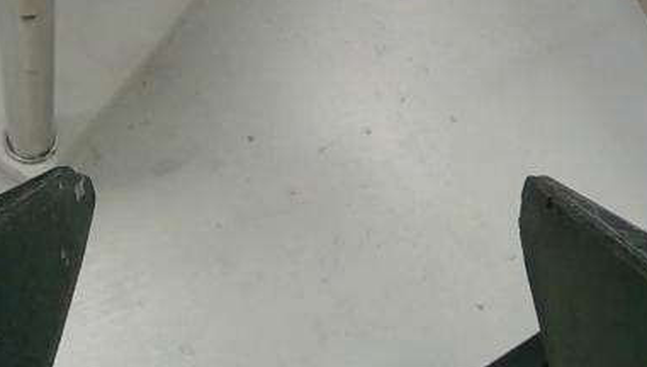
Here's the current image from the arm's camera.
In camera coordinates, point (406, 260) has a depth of 55.6 cm.
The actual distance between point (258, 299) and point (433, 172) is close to 17.3 cm.
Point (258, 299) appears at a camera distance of 51.2 cm.
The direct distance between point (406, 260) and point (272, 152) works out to 12.8 cm.
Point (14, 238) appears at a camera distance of 11.6 cm.
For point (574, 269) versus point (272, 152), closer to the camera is point (574, 269).
